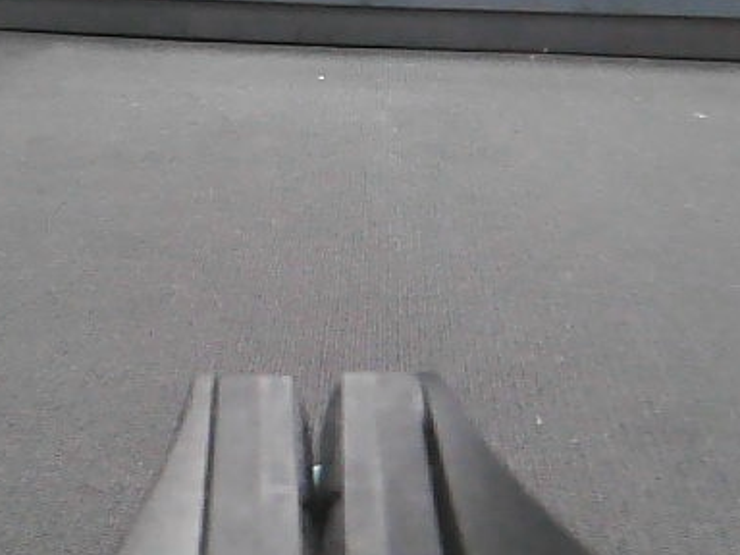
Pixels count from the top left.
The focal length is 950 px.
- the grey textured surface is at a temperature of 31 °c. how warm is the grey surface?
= 31 °c
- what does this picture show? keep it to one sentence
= a robot gripper with two grey fingers pointing out over a mostly bare grey textured surface.
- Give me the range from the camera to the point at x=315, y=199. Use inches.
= 22.7
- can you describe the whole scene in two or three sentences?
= a plain grey, finely textured surface fills most of the view, with a few tiny pale specks scattered on it. two grey gripper fingers stick up from the bottom edge, close together. along the top there's a dark grey strip with a bluish-grey band above it.
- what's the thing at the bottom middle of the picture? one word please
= gripper
